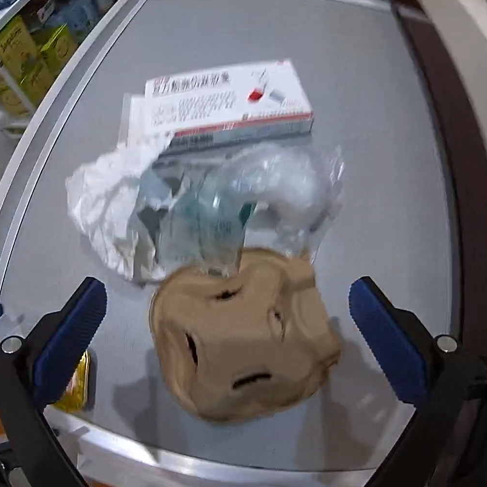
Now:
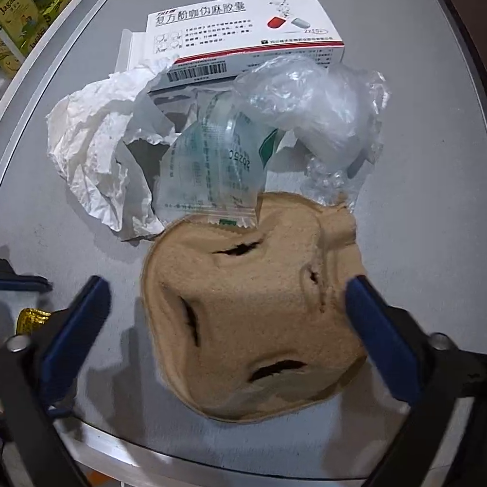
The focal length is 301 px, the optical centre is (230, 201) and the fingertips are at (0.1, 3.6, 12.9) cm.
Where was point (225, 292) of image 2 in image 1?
[214, 325]
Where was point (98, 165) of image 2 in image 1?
[115, 230]
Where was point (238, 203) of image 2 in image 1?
[222, 260]
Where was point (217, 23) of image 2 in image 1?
[206, 95]
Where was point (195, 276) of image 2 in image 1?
[192, 313]
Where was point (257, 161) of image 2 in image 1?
[237, 225]
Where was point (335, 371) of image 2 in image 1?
[299, 384]
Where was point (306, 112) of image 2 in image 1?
[274, 191]
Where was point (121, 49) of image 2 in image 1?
[123, 115]
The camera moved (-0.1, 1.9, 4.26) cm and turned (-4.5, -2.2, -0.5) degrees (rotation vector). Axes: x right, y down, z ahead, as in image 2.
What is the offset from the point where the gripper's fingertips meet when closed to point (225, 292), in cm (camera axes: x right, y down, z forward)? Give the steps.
Same point in image 1: (214, 325)
Lens distortion: small
With the camera's turn undone = (214, 325) rotated by (4.5, 2.2, 0.5) degrees = (225, 298)
Parallax in y = 298 - 292 = 6 px, too small to triangulate
Depth ~ 12.2 cm
Right of the camera = (x - centre x) * depth / focal length = (225 - 230) * 12.2 / 301 = -0.2 cm
Down from the camera = (y - centre y) * depth / focal length = (292 - 201) * 12.2 / 301 = 3.7 cm
Offset = (right, down, depth) - fingertips = (-0.2, 3.7, 12.2) - (0.1, 3.6, 12.9) = (-0.3, 0.1, -0.7) cm
Would closing now pinch that exact spot? yes
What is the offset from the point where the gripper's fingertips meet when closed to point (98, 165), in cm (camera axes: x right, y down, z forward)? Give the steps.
Same point in image 1: (115, 230)
Lens distortion: too large to triangulate
Depth ~ 12.7 cm
Right of the camera ~ -6.0 cm
Down from the camera ~ -1.6 cm
Offset = (right, down, depth) - fingertips = (-6.0, -1.6, 12.7) - (0.1, 3.6, 12.9) = (-6.1, -5.2, -0.2) cm
Would closing now pinch that exact spot? no
